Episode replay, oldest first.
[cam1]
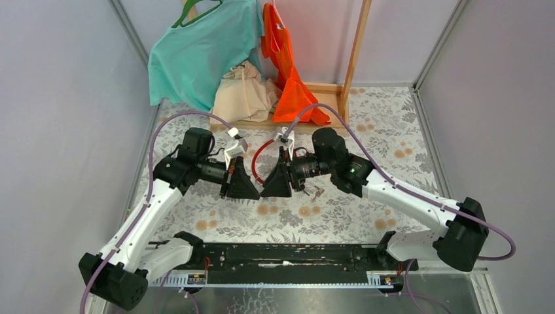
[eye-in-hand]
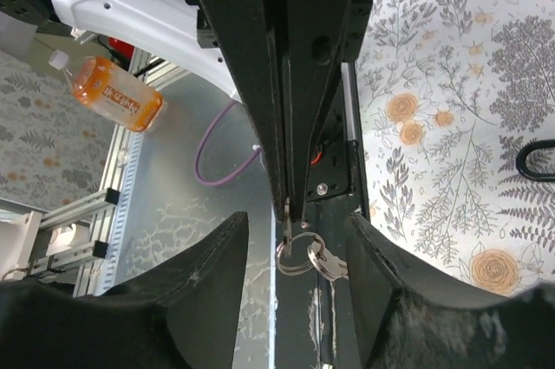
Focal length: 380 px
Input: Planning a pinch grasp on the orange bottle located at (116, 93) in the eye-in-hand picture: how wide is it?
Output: approx. 9.4 cm
